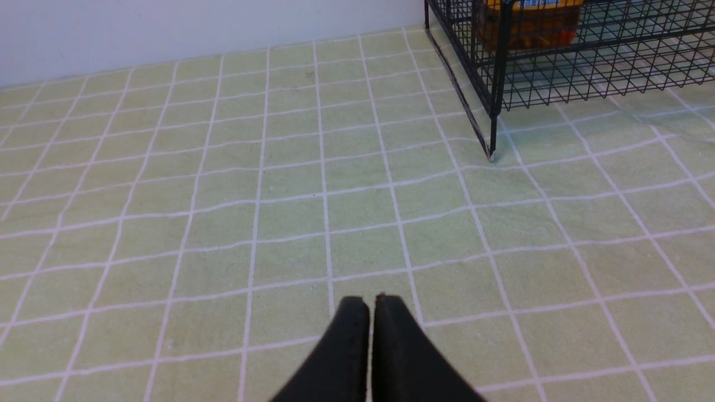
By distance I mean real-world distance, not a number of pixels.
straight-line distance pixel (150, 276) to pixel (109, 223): 6.9 centimeters
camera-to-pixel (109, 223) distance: 35.4 centimeters
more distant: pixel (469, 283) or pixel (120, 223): Pixel (120, 223)
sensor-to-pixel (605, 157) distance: 35.5 centimeters
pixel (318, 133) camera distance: 41.3 centimeters
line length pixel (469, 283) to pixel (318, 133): 19.0 centimeters
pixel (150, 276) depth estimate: 31.2 centimeters
